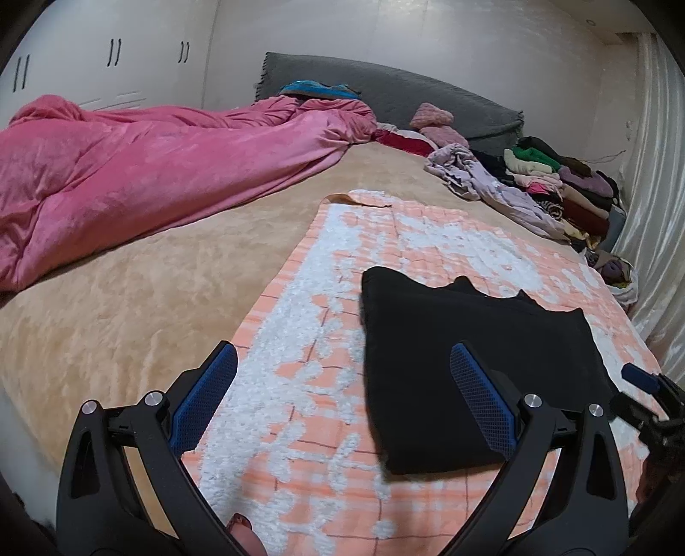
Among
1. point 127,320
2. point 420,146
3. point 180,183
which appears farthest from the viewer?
point 420,146

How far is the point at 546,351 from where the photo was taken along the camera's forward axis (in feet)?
0.873

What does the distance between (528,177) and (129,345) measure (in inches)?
79.23

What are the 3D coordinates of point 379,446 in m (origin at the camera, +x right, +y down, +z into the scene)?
(0.029, 0.137, 0.174)

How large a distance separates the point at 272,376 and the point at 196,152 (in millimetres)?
436

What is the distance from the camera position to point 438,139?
147.4cm

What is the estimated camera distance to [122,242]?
314 mm

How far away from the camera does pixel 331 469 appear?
15.4 cm

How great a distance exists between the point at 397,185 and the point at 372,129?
2.987 ft

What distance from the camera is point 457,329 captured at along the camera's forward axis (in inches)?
10.45

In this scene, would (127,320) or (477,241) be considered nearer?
(127,320)

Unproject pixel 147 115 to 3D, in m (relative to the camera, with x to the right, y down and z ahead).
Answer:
(-0.567, -0.457, 0.504)

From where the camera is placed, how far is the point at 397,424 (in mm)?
170

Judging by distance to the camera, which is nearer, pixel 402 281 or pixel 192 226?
pixel 402 281

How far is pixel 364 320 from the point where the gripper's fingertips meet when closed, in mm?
159

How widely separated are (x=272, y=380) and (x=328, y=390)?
0.048m

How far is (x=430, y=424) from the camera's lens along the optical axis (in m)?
0.176

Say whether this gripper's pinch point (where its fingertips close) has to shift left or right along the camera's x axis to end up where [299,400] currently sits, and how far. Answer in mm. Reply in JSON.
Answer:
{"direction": "left", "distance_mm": 34}

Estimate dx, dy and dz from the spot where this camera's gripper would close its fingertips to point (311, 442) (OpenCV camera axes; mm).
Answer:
(-23, 94, 38)

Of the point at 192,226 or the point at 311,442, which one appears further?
the point at 192,226

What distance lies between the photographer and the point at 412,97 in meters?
1.605

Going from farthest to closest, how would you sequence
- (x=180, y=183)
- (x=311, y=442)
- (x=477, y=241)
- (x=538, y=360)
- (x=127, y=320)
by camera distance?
(x=477, y=241)
(x=180, y=183)
(x=538, y=360)
(x=127, y=320)
(x=311, y=442)

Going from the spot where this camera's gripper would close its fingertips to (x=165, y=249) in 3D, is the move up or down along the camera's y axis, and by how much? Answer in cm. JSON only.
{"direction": "up", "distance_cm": 6.9}

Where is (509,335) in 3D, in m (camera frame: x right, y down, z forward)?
(0.214, 0.080, 0.281)

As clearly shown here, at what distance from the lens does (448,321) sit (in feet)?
0.888

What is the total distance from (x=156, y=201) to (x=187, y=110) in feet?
1.872

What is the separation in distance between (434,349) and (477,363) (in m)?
0.167
